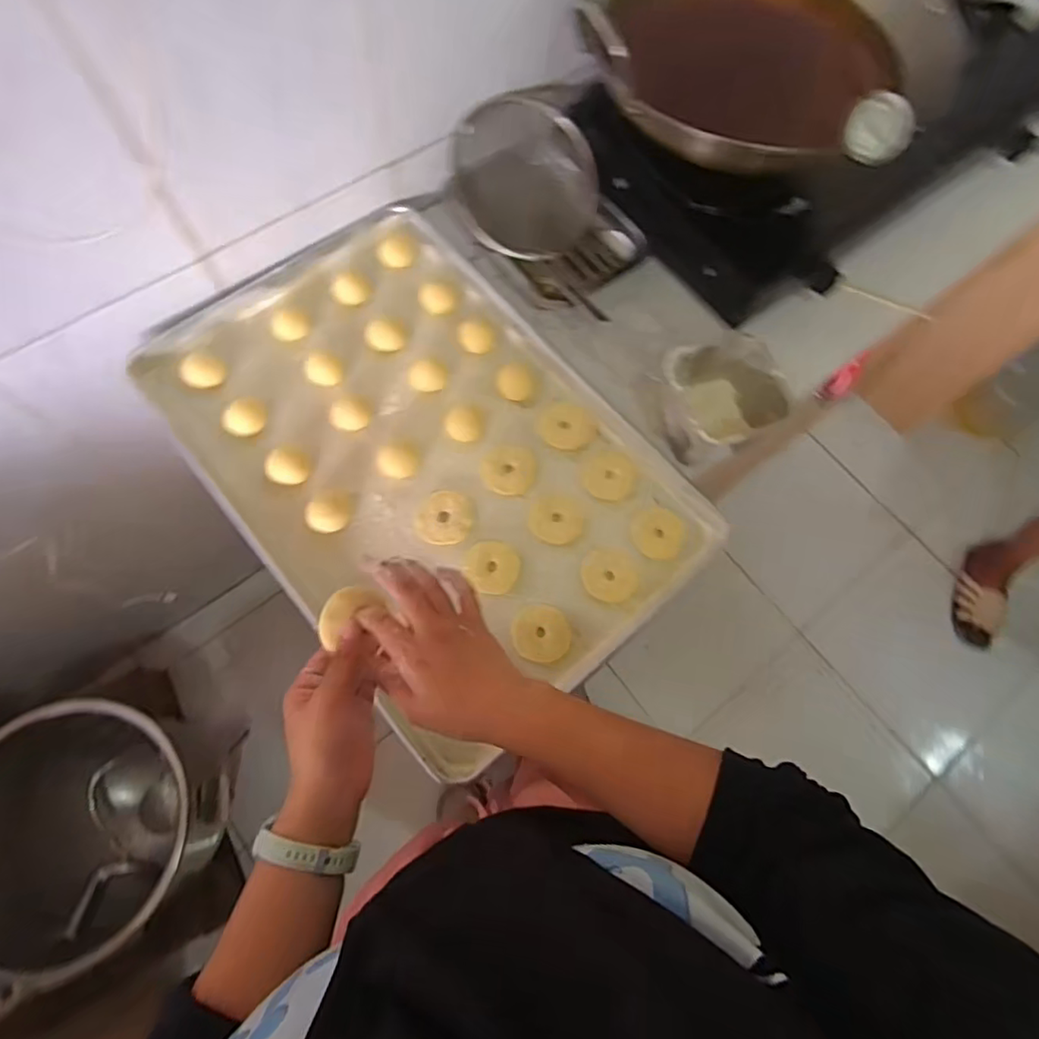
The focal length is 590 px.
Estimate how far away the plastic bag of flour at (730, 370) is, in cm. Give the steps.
Edge pixels: (675, 411), (781, 377)
True span ~ 13.0 cm
Span in pixels = sqrt((781 - 675)**2 + (411 - 377)**2) = 111 px
Depth = focal length * true span / span in pixels = 590 * 13.0 / 111 = 69.1 cm
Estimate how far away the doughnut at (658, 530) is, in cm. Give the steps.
Edge pixels: (631, 533), (686, 533)
True span ~ 6.3 cm
Span in pixels = 686 - 631 = 55 px
Depth = focal length * true span / span in pixels = 590 * 6.3 / 55 = 67.6 cm
